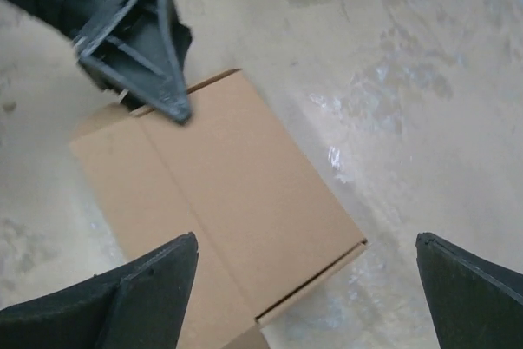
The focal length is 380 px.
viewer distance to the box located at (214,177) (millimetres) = 272
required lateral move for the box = left
